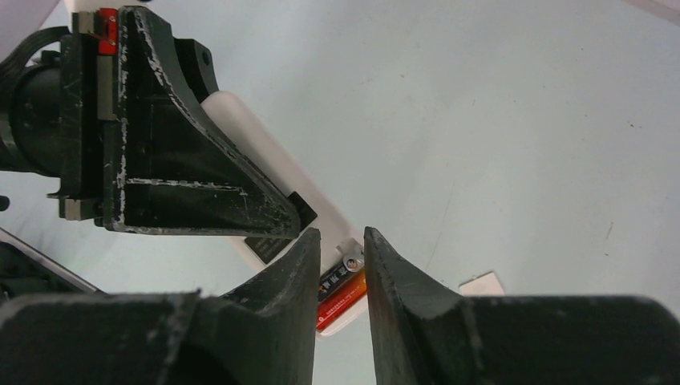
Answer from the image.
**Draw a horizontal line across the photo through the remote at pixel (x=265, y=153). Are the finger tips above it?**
No.

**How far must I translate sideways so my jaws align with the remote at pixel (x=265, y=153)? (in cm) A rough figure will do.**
Roughly 4 centimeters to the left for the remote at pixel (x=265, y=153).

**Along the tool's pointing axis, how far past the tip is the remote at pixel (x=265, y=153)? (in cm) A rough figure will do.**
Looks like 4 centimeters.

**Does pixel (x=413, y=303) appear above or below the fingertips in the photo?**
In the photo, pixel (x=413, y=303) is below the fingertips.

